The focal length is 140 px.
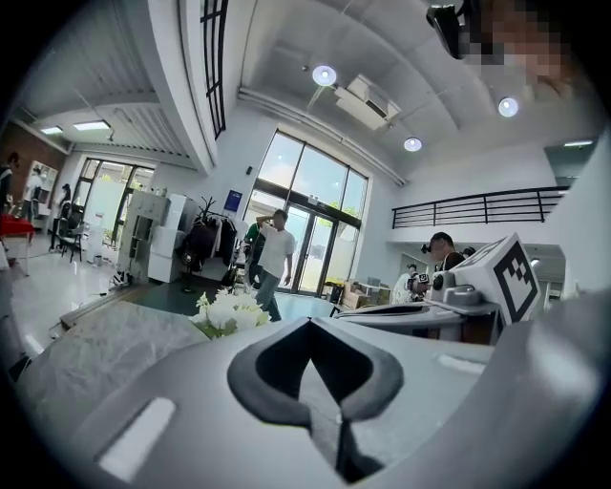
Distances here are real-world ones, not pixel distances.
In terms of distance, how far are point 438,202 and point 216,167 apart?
5.991 metres

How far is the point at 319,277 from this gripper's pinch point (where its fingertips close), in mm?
4071

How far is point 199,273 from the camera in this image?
8.602 ft

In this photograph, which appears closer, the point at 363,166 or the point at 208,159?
the point at 208,159

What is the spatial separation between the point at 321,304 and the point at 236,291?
2.041m

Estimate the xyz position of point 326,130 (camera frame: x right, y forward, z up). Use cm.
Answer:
(50.6, 338.2, 326.7)

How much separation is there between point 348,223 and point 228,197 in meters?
3.376

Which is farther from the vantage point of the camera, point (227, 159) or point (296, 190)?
point (296, 190)

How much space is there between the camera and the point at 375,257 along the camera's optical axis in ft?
14.795

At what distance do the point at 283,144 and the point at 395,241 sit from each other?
15.280ft

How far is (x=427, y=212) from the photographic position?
3.661 metres

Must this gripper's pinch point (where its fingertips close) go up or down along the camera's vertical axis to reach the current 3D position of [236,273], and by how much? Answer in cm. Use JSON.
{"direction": "down", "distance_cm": 47.6}

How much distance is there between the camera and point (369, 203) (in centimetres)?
440.8

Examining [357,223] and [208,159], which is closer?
[208,159]

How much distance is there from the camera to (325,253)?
413.4 cm

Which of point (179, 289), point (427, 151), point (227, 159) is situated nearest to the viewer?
point (179, 289)

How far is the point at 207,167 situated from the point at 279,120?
2.369 m

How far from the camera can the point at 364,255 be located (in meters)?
4.317

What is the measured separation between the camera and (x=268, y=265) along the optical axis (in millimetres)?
1974

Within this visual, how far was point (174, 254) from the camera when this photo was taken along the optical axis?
81.87 inches

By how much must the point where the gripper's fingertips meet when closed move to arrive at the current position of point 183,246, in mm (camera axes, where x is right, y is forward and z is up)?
(-2289, 2074, 58)

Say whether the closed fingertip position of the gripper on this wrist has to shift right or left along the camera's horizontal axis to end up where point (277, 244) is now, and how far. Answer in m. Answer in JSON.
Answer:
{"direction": "left", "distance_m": 0.430}

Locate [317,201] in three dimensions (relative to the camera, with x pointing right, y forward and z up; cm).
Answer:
(26.6, 392.5, 126.1)

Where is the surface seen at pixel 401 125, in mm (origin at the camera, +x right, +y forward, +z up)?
(2932, 3259, 3820)

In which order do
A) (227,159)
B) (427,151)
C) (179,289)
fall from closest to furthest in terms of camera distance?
1. (179,289)
2. (227,159)
3. (427,151)

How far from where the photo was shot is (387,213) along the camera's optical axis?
471.0cm

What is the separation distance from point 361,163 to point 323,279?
12.858 feet
